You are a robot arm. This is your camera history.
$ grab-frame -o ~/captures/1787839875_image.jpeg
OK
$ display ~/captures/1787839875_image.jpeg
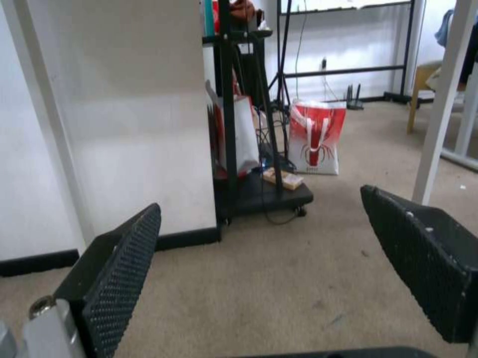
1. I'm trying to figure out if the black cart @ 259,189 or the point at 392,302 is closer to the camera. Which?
The point at 392,302
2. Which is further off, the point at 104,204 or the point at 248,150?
The point at 248,150
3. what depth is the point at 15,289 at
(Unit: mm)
798 mm
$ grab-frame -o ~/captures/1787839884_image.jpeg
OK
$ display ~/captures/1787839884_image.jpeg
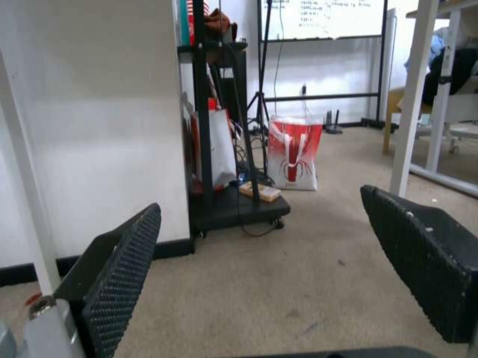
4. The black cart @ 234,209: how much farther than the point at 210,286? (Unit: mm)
258 mm
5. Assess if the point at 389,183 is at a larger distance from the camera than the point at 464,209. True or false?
True
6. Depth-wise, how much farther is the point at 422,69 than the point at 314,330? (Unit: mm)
195 mm
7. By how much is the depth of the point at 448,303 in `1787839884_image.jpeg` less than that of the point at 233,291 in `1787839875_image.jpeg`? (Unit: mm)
664 mm
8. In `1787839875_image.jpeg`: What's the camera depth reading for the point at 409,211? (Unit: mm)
85 mm
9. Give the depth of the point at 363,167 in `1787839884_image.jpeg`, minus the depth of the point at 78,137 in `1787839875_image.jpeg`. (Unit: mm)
977 mm
